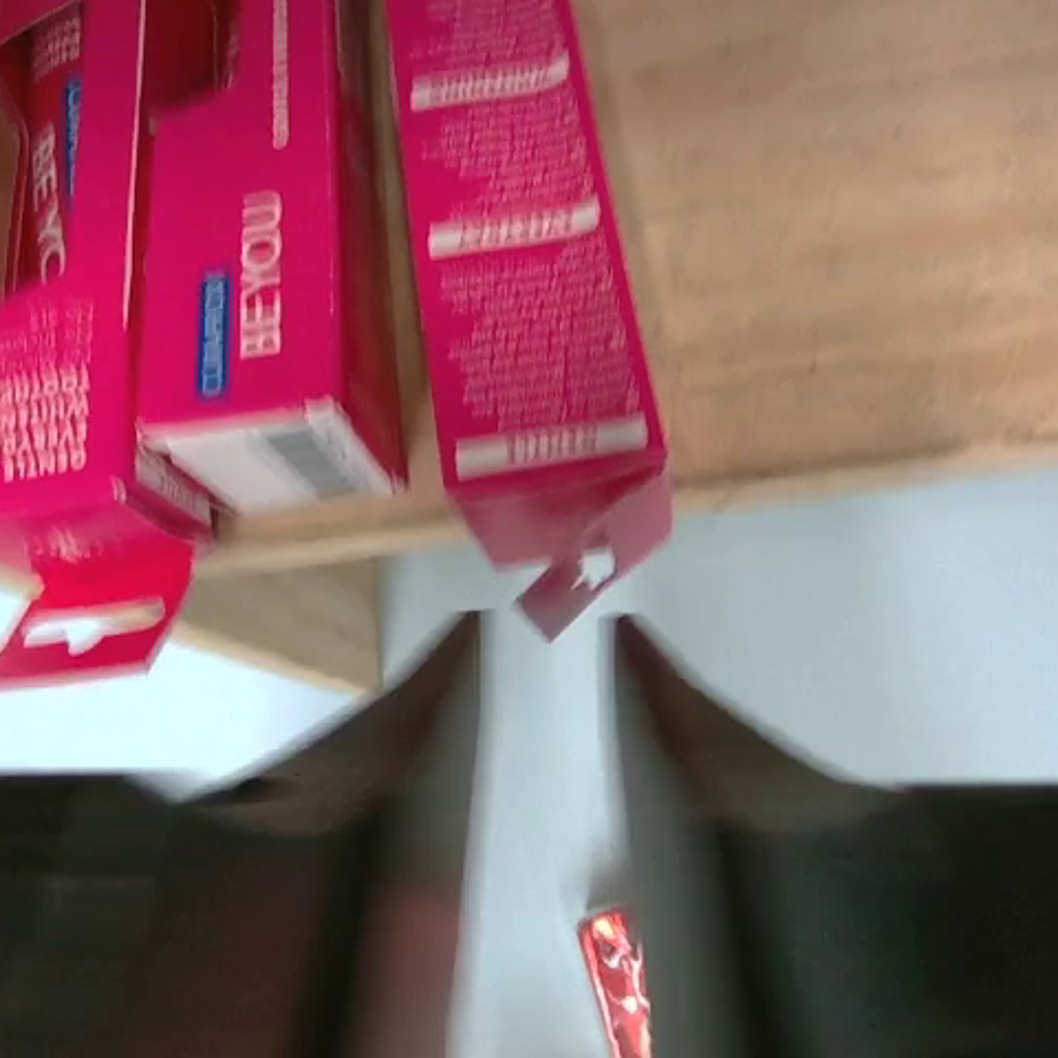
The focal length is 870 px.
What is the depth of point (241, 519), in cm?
16.2
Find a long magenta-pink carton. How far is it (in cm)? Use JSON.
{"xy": [538, 375], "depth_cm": 12.7}
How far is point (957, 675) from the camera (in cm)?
34.4
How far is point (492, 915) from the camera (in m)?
0.340
